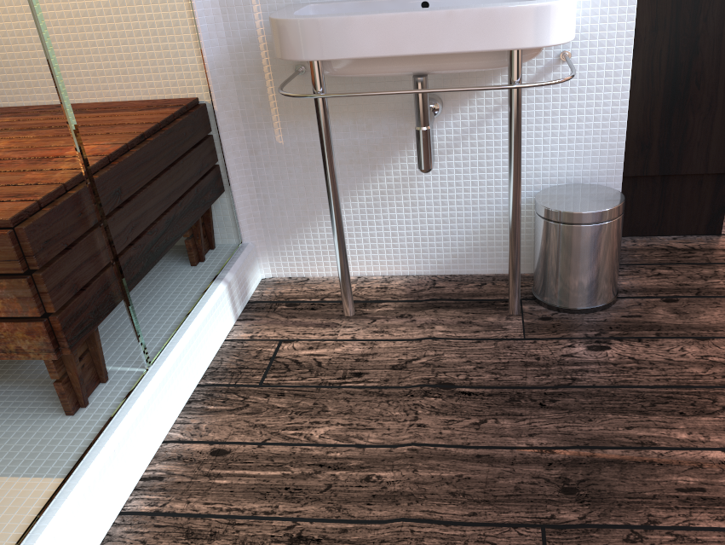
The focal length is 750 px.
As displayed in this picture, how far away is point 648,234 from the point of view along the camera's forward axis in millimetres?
2292

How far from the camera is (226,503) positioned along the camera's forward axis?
1.38 m

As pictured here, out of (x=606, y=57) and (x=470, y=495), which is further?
(x=606, y=57)

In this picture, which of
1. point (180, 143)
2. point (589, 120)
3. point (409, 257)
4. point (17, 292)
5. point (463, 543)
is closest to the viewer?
point (17, 292)

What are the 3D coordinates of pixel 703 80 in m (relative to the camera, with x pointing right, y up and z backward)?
(0.93, 0.52, -2.04)

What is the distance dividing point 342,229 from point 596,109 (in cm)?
71

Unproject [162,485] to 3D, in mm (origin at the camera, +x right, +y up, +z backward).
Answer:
(-382, -407, -1444)

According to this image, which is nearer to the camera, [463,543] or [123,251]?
[463,543]

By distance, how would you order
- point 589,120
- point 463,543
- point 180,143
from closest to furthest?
1. point 463,543
2. point 180,143
3. point 589,120

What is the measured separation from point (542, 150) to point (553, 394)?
68cm

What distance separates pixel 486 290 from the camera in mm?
2058

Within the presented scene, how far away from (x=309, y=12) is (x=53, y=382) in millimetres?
1053

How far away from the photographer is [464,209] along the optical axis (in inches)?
81.2

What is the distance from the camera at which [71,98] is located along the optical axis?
4.34ft

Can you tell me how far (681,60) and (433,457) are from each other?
132 cm

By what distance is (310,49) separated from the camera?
5.20 ft

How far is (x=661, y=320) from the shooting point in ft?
5.99

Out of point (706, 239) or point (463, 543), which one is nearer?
point (463, 543)

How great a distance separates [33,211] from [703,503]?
120 centimetres

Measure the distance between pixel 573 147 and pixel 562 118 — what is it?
0.27 feet

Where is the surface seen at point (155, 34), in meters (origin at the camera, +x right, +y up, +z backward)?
(-0.45, 0.51, -1.66)

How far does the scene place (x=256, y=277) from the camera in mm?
2196

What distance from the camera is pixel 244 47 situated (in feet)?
6.37
